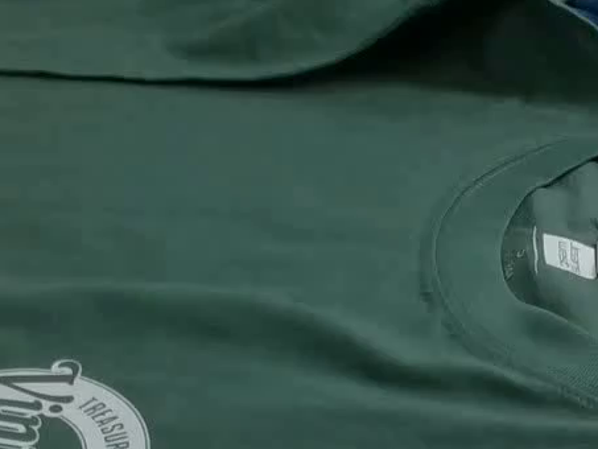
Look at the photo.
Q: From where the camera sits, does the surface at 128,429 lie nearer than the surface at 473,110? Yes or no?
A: yes
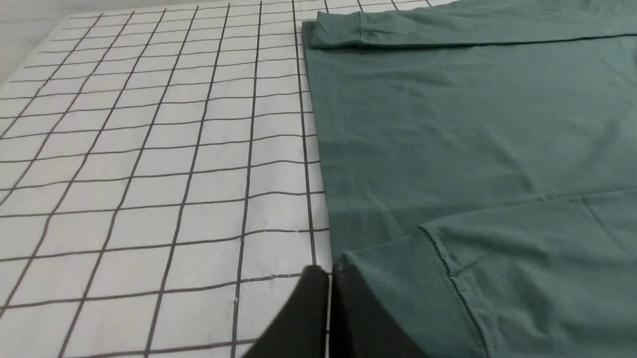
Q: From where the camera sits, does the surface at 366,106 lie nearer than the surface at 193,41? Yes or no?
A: yes
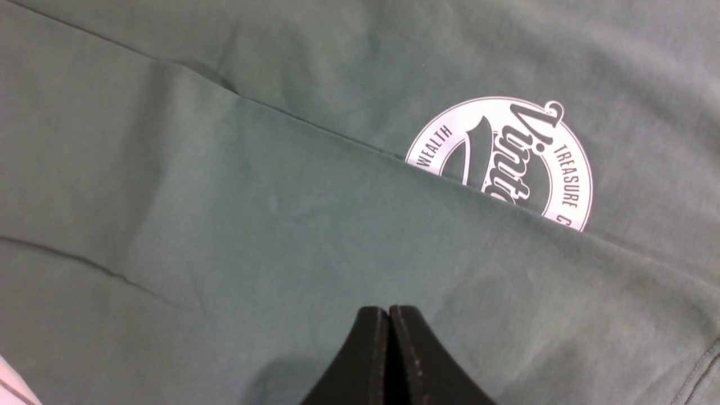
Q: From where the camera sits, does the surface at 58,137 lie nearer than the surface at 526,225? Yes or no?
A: no
